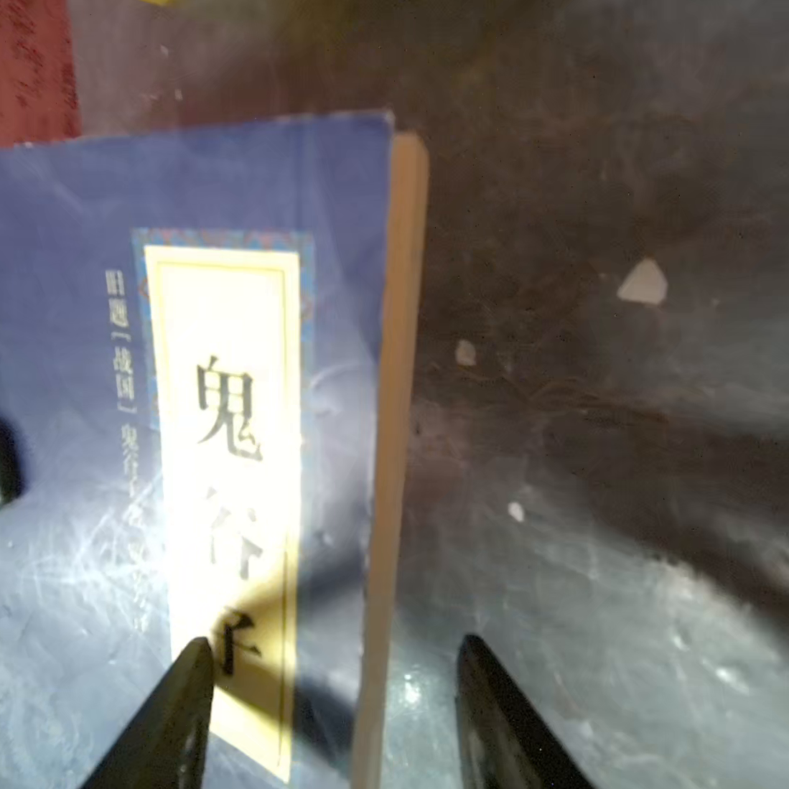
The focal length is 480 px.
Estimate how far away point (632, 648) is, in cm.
11.3
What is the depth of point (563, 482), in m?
0.121
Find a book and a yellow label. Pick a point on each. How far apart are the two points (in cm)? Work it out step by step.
Book: at (160, 295), depth ~ 8.4 cm
Yellow label: at (222, 295), depth ~ 7.8 cm
Difference across the image ~ 1.2 cm
Depth difference = 8.4 - 7.8 = 0.6 cm
Total distance = sqrt(difference across the image**2 + depth difference**2) = sqrt(1.2**2 + 0.6**2) = 1.3 cm
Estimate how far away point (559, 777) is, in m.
0.062
